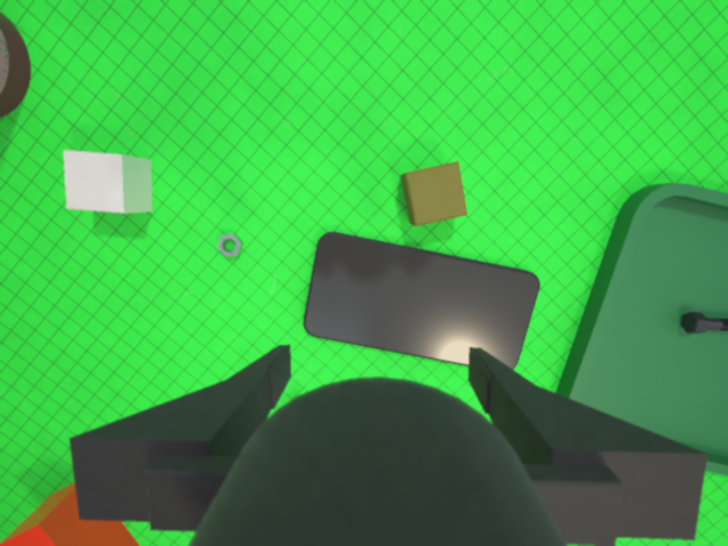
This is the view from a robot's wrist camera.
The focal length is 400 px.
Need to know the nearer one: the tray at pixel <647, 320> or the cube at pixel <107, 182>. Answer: cube
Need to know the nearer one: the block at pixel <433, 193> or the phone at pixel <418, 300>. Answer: block
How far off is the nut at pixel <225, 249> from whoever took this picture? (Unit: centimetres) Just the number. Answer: 24.8
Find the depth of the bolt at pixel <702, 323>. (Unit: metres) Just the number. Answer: 0.245
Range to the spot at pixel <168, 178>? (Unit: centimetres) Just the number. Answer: 24.3
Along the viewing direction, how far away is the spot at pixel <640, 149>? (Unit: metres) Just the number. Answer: 0.241
